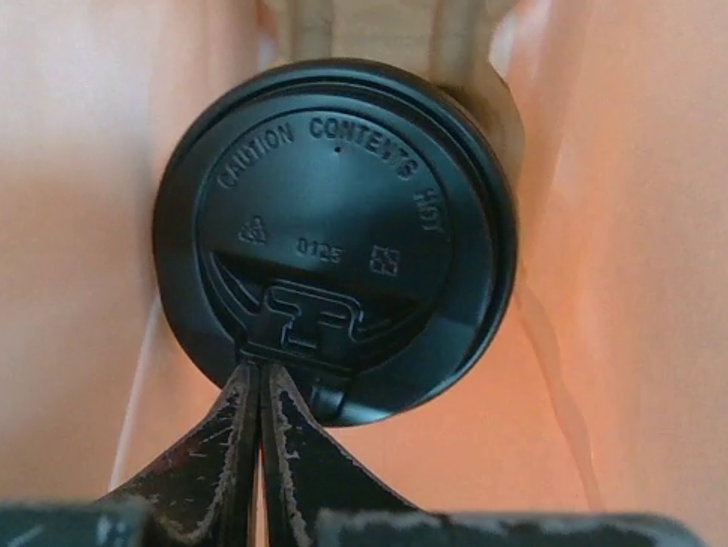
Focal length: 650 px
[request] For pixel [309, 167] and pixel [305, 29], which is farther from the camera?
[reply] Pixel [305, 29].
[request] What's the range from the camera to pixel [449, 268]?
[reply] Around 132 millimetres.
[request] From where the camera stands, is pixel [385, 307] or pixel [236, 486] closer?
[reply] Pixel [236, 486].
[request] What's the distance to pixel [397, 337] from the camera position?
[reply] Around 138 millimetres.
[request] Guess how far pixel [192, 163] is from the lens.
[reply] Around 135 millimetres.
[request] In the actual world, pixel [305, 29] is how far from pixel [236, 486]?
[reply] Around 214 millimetres.
